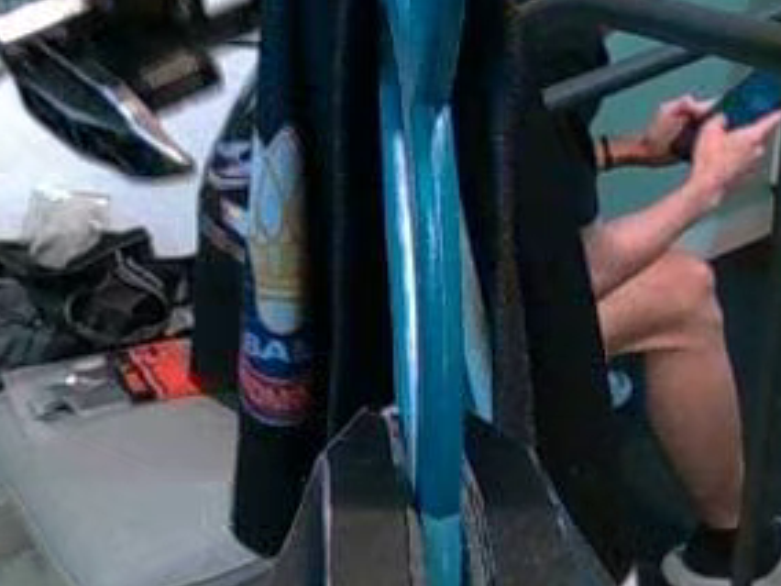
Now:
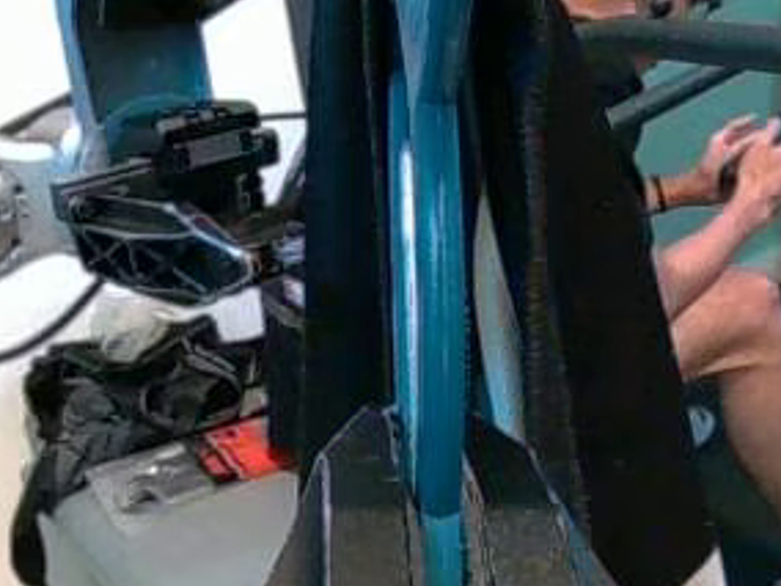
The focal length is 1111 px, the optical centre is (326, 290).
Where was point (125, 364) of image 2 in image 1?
[53, 270]
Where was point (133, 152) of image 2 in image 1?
moved
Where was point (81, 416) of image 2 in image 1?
[2, 318]
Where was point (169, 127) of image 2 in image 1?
moved
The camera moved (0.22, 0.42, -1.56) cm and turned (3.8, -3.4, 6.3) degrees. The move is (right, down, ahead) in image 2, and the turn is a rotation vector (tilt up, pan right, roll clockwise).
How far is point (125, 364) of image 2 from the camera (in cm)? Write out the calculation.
In image 1: (53, 270)
Lens distortion: small
With the camera's turn undone = (53, 270) rotated by (-3.8, 3.4, -6.3) degrees = (125, 370)
Shift in y = 370 - 364 = 6 px, too small to triangulate
Depth by eye ≈ 124.3 cm
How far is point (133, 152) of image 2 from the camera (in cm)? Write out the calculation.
In image 1: it moved, so can't triangulate
Depth by eye ≈ 35.3 cm
